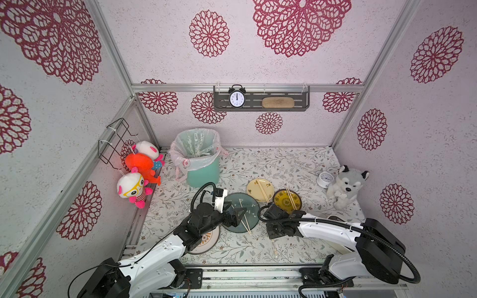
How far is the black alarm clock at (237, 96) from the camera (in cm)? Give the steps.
Actual span ~ 11.9 cm
Opposite edges: (237, 84), (237, 107)
Span in the image = 107 - 84 = 23 px
Focal length ~ 180 px
Depth = focal length * actual span / span in the image = 180 * 11.9 / 23 = 93.1 cm
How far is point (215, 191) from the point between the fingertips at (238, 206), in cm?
14.8
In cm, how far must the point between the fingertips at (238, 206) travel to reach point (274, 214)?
17.0
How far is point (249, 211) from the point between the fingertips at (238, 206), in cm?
17.5
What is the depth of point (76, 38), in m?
0.64
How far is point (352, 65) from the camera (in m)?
0.89
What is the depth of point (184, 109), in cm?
105.2
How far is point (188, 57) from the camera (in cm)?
84.9
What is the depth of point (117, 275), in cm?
44.4
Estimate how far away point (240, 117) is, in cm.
111.3
